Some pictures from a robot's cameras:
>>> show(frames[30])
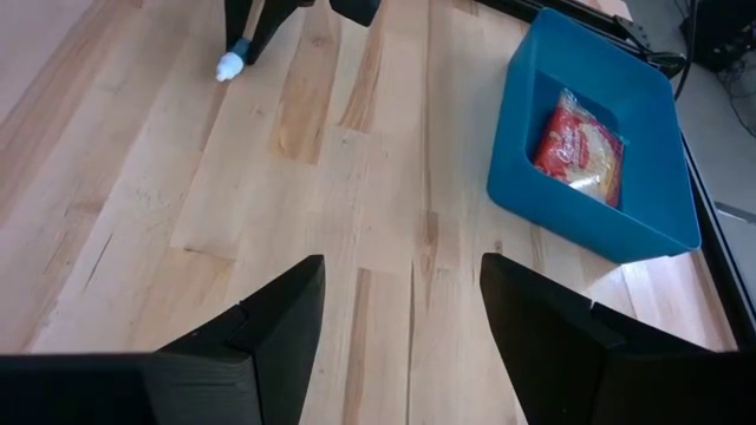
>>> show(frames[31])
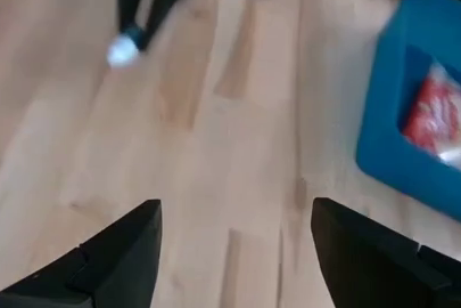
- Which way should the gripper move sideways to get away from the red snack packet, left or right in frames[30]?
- left
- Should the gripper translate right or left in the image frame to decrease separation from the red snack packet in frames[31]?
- right
